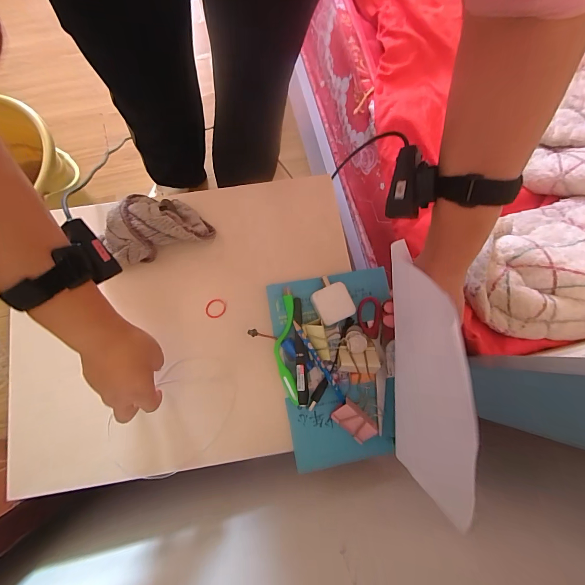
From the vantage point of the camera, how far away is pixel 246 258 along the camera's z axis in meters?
0.488

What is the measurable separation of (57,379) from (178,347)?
6.44 inches

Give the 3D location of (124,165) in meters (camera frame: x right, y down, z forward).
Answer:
(-0.534, -0.403, 0.968)

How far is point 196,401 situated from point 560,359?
1.418 feet

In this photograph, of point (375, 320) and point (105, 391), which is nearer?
point (105, 391)

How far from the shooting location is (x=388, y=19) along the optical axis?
56.6cm

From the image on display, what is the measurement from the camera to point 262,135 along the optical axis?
2.060 feet

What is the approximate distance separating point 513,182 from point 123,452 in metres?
0.524

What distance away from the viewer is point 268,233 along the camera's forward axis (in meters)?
0.496

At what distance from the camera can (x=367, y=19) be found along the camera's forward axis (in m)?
0.587

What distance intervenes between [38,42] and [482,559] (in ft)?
5.902

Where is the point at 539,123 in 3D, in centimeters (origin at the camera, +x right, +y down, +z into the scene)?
(19.3, -13.4, 26.4)

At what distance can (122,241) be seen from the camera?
424mm

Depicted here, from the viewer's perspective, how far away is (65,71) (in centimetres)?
114.3

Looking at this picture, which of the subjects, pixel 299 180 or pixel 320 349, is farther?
pixel 299 180

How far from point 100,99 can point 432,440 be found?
1.611 metres

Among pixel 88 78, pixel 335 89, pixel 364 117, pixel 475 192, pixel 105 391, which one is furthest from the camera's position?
pixel 88 78

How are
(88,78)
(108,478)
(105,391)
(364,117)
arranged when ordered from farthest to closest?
(88,78)
(364,117)
(108,478)
(105,391)

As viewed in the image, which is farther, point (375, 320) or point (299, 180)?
point (299, 180)

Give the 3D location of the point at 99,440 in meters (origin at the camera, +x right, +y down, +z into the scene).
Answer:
(-0.250, 0.190, 0.411)

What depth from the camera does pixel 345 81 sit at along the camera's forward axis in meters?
0.636

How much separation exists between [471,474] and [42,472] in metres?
0.479

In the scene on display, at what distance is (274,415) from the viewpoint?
43.5 cm
